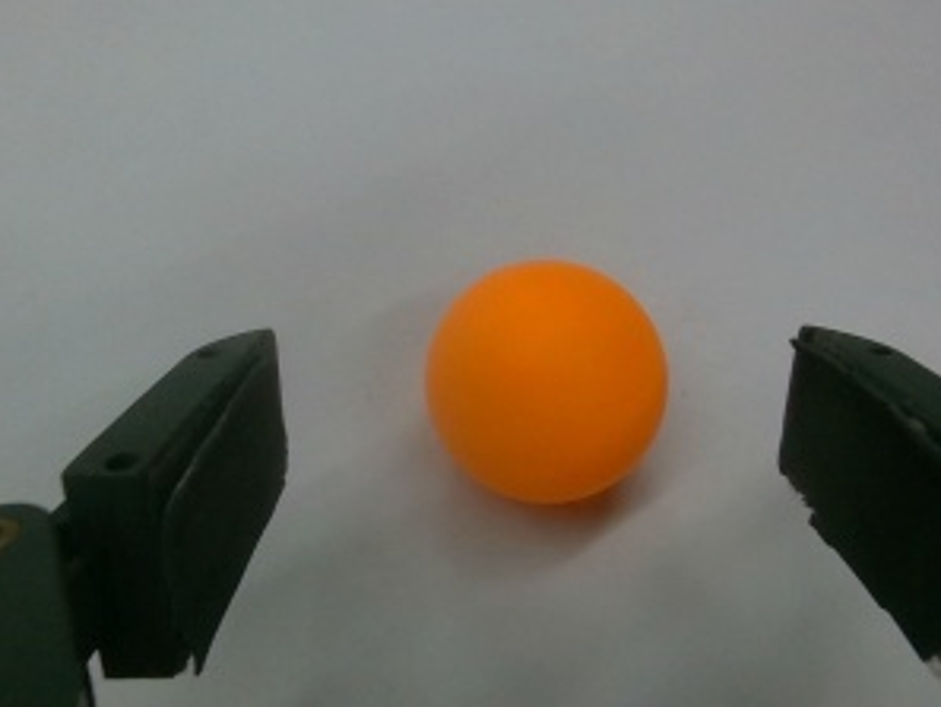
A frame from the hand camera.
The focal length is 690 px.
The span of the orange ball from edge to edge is 1.5 inches.
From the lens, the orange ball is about 3.9 inches away.
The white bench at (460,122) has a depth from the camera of 6.8 inches.
